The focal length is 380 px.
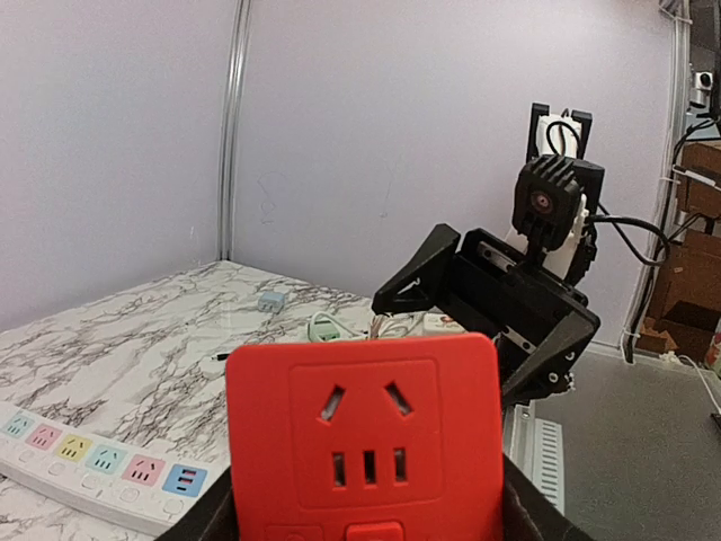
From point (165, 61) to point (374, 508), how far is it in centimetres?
93.2

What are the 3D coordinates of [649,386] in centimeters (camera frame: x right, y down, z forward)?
(50.2, 19.1, 53.2)

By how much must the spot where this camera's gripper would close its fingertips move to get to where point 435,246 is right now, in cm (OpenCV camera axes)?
(4.4, -7.5, 15.8)

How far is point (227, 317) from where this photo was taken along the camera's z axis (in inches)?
25.74

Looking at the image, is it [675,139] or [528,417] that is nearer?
[528,417]

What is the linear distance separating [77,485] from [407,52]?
0.882 m

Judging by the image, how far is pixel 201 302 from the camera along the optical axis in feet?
2.312

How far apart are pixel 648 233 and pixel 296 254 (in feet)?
2.624

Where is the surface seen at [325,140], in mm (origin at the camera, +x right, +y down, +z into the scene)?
(-98, -317, 833)

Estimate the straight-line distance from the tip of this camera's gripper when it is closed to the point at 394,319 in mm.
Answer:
642

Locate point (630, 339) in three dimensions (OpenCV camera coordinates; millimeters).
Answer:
(540, 126, 649)

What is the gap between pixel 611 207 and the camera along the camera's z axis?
2.072ft

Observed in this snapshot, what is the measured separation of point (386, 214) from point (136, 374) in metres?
0.582

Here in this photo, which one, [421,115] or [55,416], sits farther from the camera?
[421,115]

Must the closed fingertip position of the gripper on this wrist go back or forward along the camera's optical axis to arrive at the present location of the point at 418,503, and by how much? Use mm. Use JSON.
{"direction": "back", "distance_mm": 23}

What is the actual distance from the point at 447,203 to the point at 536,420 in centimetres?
46.8

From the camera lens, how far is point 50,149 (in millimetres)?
500

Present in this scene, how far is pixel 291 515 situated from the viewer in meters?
0.069

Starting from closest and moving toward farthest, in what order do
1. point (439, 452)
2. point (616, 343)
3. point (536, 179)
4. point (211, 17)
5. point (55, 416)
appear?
point (439, 452) → point (536, 179) → point (55, 416) → point (616, 343) → point (211, 17)

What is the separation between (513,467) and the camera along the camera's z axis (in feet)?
0.264

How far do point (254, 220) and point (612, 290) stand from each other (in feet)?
2.844

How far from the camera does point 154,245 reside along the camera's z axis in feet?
2.611

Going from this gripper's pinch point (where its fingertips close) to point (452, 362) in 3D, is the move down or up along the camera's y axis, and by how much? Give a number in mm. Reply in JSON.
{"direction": "up", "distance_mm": 35}

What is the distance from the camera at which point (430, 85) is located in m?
0.711

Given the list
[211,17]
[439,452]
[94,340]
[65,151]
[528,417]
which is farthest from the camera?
[211,17]

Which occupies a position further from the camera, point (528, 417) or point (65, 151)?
point (65, 151)

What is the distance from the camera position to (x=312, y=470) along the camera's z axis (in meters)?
0.071
